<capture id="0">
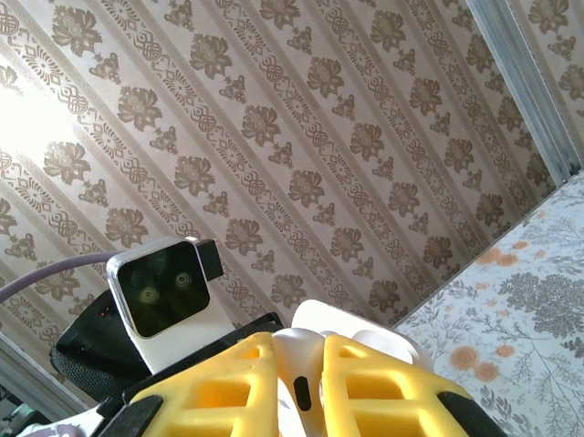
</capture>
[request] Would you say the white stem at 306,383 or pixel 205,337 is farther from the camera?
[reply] Between the white stem at 306,383 and pixel 205,337, the greater distance from the camera belongs to pixel 205,337.
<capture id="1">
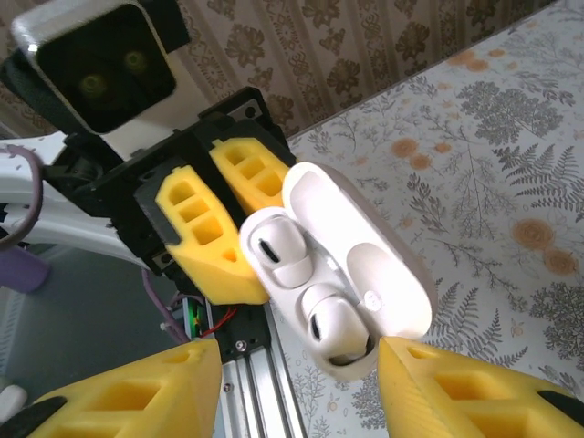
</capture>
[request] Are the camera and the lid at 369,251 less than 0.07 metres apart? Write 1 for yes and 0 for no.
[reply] 0
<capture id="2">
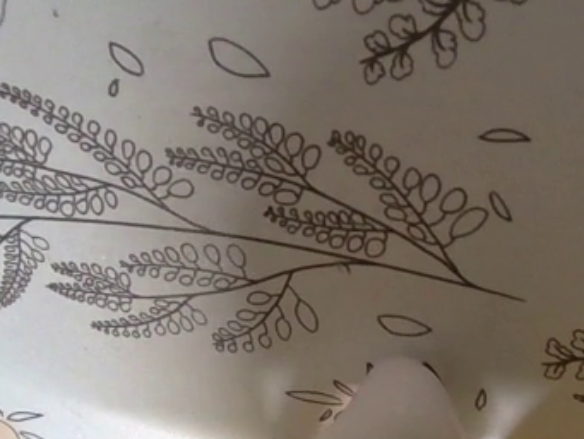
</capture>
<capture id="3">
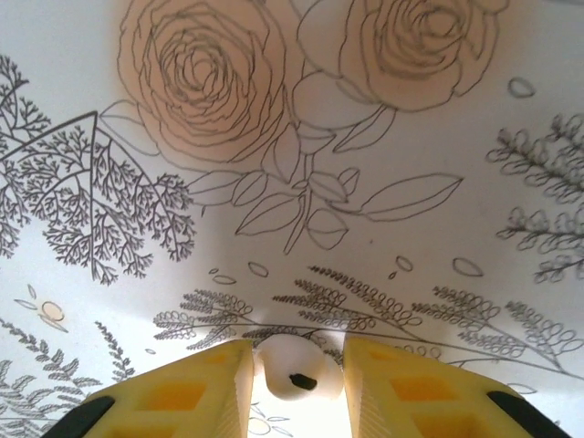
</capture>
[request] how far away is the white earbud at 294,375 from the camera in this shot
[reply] The distance from the camera to the white earbud at 294,375 comes out to 0.09 metres.
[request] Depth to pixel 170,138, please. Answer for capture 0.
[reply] The distance from the camera to pixel 170,138 is 0.59 metres.
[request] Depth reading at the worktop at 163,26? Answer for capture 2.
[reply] The distance between the lens and the worktop at 163,26 is 0.07 metres.
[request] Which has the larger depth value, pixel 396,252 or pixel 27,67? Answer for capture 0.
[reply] Between pixel 396,252 and pixel 27,67, the greater distance from the camera belongs to pixel 396,252.
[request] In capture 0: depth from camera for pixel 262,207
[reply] Measured from the camera, pixel 262,207 is 0.64 metres away.
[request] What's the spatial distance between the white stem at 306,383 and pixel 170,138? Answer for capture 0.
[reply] In the real scene, the white stem at 306,383 and pixel 170,138 are separated by 0.56 metres, point to point.
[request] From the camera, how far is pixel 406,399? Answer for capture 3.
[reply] The range from the camera to pixel 406,399 is 0.07 metres.
